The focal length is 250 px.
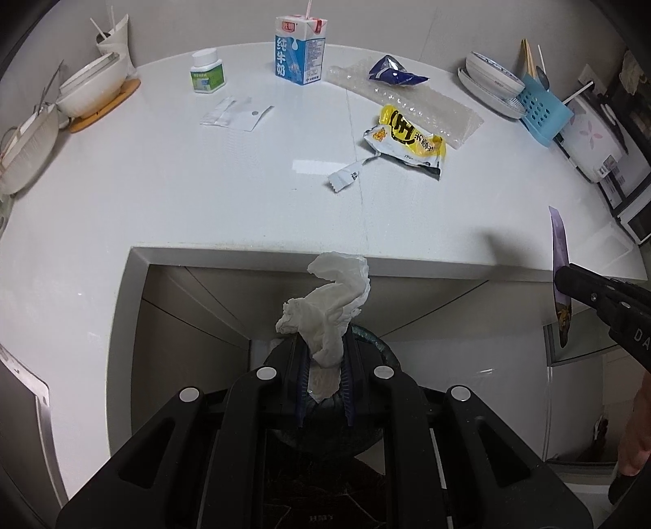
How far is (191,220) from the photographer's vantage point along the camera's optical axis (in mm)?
190

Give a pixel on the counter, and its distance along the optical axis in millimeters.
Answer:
[163,195], 197 millimeters

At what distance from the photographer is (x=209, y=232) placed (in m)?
0.187

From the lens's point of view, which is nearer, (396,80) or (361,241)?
(361,241)

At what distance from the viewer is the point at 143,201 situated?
0.634 feet

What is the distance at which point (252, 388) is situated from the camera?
0.069 metres

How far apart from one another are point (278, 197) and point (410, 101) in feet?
0.840

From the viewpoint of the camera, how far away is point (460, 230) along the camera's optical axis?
214mm

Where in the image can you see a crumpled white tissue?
(330, 309)

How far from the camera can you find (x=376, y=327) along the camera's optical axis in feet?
1.860

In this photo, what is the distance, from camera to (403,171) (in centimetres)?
23.6

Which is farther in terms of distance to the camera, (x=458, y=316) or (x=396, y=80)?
(x=458, y=316)

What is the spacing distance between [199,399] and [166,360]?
28.3 cm

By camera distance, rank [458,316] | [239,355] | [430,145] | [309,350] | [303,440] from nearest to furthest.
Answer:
[309,350] < [430,145] < [303,440] < [458,316] < [239,355]

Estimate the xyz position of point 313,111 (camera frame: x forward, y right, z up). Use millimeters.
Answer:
(266, -11, 192)

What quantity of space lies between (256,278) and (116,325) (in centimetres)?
17.0

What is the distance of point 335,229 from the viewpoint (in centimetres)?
19.9

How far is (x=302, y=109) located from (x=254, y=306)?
312 mm

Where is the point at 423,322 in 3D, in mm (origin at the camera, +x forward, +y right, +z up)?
(538, 233, -128)
